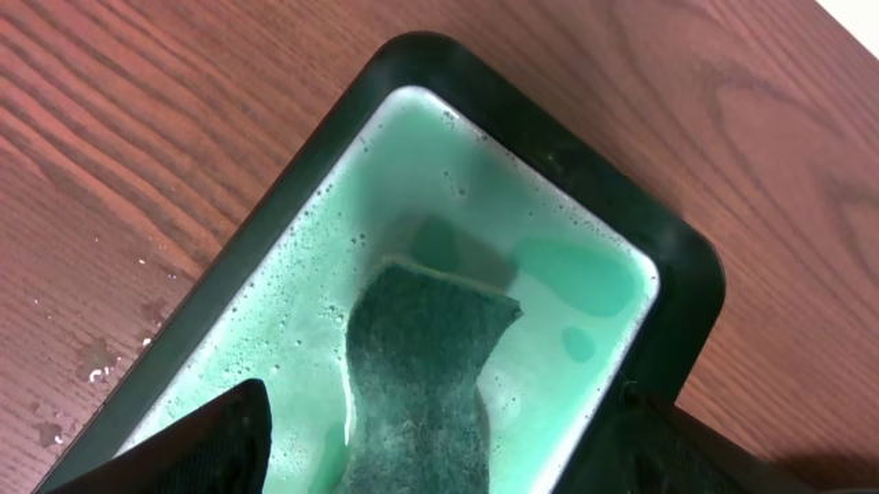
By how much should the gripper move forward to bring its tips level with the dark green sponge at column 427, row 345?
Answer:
72 mm
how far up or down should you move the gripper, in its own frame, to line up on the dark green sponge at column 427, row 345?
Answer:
41 mm down
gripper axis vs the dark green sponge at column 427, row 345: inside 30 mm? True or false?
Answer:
False
